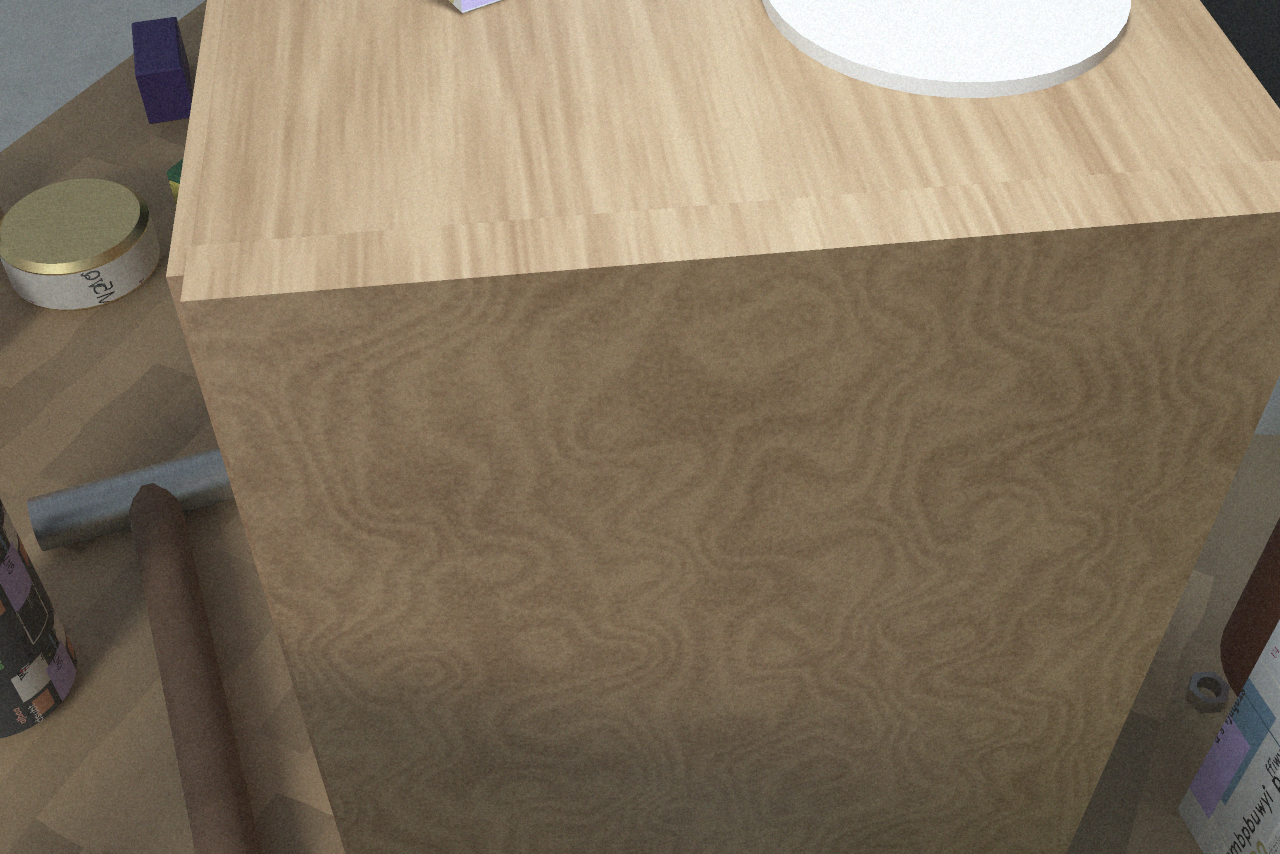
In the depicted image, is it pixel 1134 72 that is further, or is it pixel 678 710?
pixel 678 710

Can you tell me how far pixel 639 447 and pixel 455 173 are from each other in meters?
0.070

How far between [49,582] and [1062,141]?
0.556 meters

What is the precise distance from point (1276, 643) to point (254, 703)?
1.385ft

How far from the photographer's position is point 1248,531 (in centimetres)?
71.9

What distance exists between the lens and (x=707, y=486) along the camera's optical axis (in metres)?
0.328

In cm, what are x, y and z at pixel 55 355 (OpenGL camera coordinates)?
(-32.2, 3.9, -80.5)

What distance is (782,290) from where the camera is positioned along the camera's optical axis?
0.287m

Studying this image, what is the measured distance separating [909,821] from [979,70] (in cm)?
24.5

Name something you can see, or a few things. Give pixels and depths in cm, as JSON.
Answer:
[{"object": "nut", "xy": [1210, 684], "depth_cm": 65.4}, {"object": "hammer", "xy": [171, 624], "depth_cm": 65.0}]

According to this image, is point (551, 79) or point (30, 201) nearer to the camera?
point (551, 79)

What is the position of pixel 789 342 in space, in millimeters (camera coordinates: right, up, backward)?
(30, 17, -298)

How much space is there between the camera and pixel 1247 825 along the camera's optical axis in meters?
0.564

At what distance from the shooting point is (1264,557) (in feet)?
2.050

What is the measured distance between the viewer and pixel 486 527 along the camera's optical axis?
328mm

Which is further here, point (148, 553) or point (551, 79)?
point (148, 553)

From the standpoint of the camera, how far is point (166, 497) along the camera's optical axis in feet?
2.310

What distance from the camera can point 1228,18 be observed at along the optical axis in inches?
36.55
